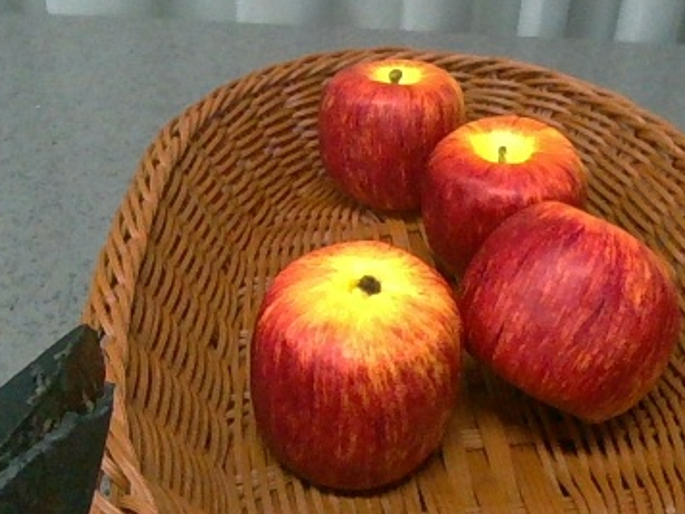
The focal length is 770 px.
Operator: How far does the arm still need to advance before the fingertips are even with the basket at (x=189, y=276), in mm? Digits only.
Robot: 157
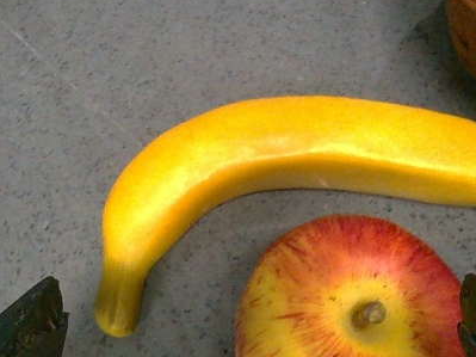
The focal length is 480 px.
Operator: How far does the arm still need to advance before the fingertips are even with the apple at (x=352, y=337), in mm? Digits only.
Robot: 9
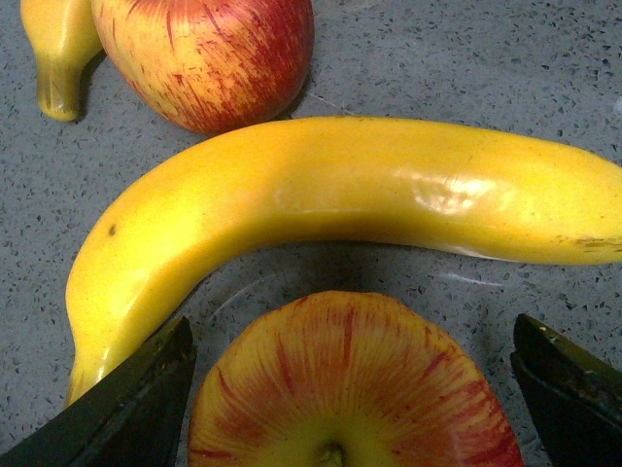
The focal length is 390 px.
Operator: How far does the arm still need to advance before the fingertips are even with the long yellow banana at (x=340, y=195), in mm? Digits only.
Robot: 23
